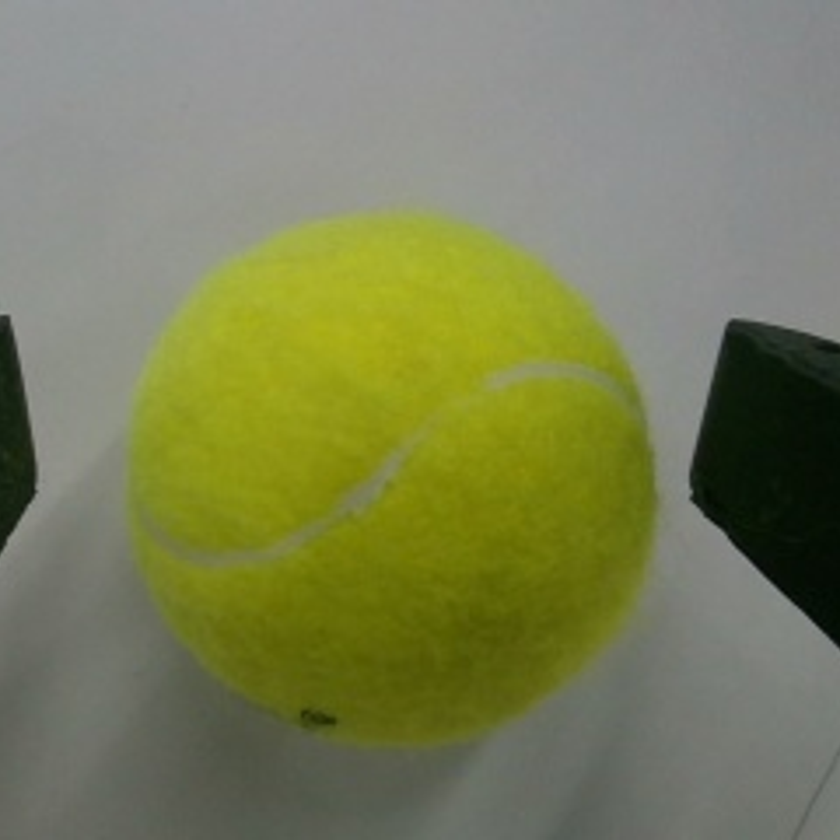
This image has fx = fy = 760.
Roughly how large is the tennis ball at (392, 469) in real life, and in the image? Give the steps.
Actual span ≈ 5.7 cm
Edges: (392, 215), (392, 743)
Span in pixels = 743 - 215 = 528 px
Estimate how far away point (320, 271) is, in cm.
7.6
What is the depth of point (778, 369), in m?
0.08
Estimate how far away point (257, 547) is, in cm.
7.2
